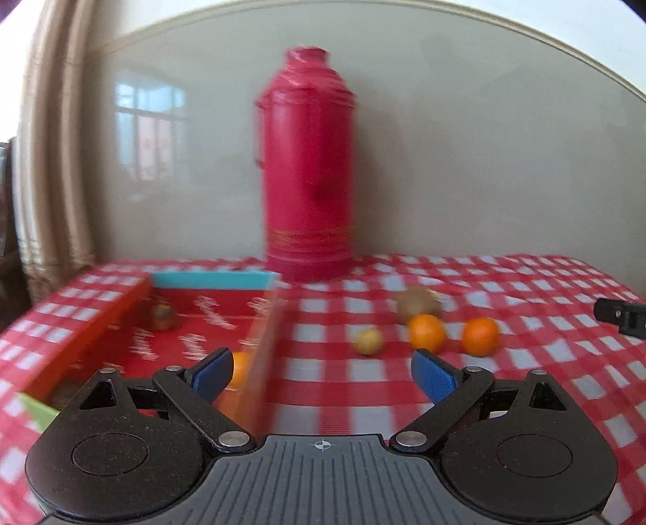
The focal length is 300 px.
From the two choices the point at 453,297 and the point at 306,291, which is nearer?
the point at 453,297

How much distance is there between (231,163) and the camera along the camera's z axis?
52.3 centimetres

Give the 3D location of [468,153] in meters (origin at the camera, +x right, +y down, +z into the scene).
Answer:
(0.280, -0.244, 0.500)

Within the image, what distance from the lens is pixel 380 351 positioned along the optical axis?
283 millimetres

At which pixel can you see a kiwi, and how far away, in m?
[418, 305], 0.303 m

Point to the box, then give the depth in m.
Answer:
[202, 323], 0.325 m

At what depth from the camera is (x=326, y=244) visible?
0.427 m

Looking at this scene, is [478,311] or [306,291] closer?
[478,311]

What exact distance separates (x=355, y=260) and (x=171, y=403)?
18.29 inches

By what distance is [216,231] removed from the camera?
570mm

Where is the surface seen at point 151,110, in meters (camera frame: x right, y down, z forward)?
(-0.359, -0.352, 0.480)

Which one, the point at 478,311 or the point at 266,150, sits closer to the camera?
the point at 478,311

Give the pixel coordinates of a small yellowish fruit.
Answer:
[368, 341]

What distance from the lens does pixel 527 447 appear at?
1.94 inches

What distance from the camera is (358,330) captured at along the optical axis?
321 mm

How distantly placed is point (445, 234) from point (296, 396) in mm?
460

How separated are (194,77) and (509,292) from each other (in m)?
0.685

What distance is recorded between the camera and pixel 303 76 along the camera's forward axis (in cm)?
34.5

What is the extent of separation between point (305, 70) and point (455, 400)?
0.430 meters

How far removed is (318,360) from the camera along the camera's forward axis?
0.272 meters

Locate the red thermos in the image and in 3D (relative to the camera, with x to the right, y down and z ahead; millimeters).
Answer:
(309,169), at (-19, -143, 376)
